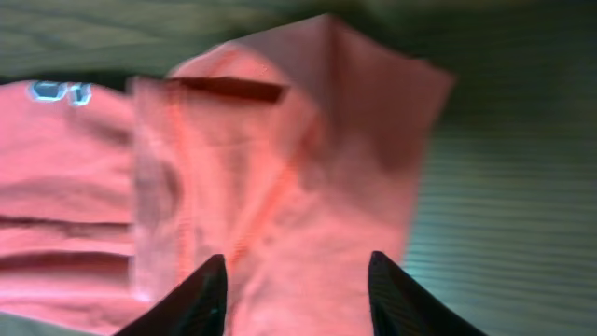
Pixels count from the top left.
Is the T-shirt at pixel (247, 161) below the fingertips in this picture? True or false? False
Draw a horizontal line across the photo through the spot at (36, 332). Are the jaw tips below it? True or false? False
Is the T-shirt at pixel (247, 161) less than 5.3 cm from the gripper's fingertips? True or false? False
